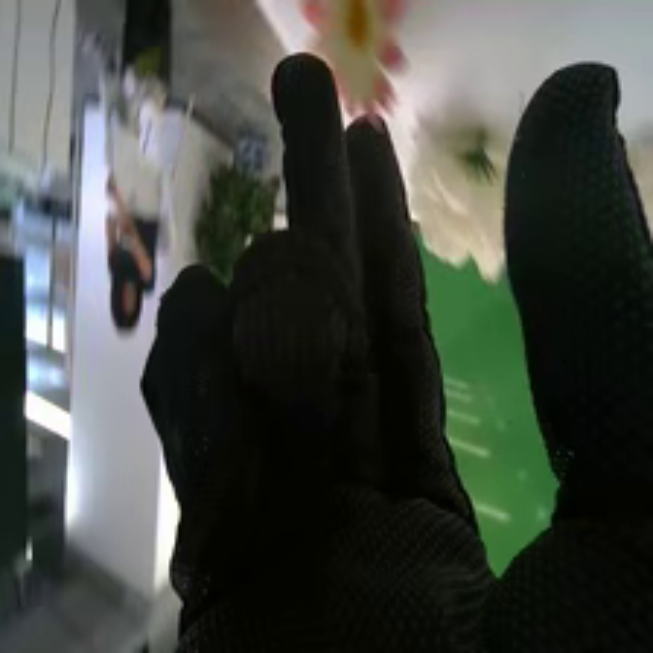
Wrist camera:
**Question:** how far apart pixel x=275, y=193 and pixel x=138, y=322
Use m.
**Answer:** 1.32

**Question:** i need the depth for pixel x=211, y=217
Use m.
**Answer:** 3.10

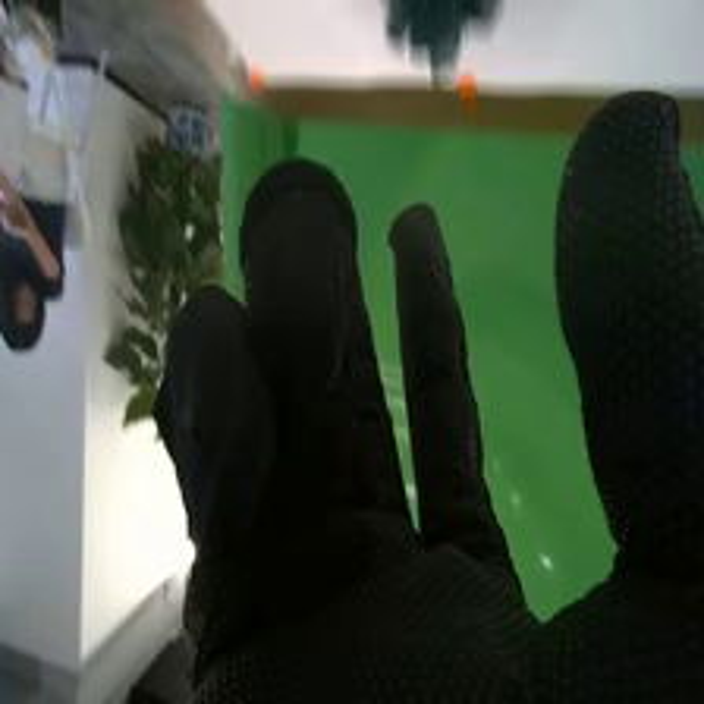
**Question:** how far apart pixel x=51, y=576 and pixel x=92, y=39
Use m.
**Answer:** 2.15

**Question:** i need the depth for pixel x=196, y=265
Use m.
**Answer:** 2.85

